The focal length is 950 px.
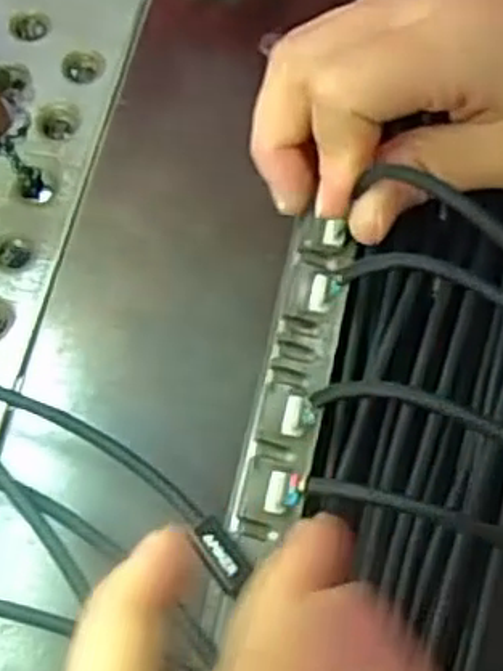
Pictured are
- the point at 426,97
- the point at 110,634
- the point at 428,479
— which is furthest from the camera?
the point at 428,479

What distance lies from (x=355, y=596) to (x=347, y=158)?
0.136 metres

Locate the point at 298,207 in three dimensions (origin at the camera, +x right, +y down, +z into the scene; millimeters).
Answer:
(14, -38, 283)

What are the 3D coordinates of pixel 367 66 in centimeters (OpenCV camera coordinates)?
(2.9, -6.8, 24.0)

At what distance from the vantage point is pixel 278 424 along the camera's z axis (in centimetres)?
26.4

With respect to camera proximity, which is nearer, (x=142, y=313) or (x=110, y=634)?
(x=110, y=634)

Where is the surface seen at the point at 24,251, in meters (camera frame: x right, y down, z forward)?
(-0.073, -0.027, 0.301)

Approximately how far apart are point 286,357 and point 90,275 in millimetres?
71

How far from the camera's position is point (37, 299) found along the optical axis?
29.6 centimetres

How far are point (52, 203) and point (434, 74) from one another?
131 millimetres

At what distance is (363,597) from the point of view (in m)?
0.152

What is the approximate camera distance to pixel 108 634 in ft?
0.579

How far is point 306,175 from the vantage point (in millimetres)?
278

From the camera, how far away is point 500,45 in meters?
0.245

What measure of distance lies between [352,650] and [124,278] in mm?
174

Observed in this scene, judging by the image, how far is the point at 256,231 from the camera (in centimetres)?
29.8

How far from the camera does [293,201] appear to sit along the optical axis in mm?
282

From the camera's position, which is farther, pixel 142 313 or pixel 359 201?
pixel 142 313

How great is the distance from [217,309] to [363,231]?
53mm

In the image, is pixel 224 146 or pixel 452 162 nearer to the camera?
pixel 452 162

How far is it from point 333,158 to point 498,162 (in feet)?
0.153

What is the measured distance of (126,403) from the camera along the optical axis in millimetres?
283

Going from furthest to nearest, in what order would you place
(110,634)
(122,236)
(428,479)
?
1. (122,236)
2. (428,479)
3. (110,634)
